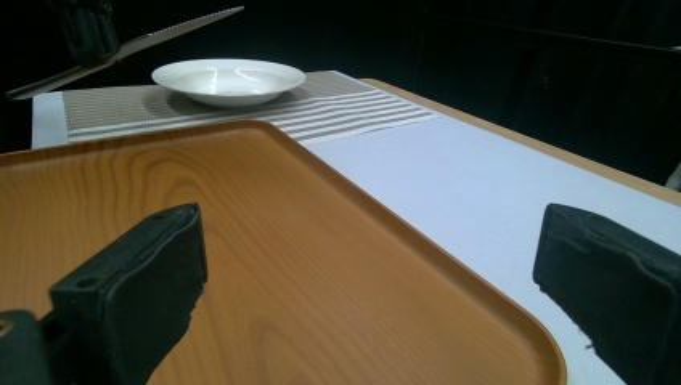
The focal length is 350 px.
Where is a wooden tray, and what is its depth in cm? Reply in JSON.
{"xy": [341, 303], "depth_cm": 20.3}
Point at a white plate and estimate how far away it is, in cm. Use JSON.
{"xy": [233, 84], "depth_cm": 54.9}
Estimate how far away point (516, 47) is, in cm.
111.9
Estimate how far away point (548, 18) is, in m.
1.065
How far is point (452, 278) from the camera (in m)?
0.224
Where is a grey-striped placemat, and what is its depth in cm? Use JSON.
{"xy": [334, 108], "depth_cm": 52.3}
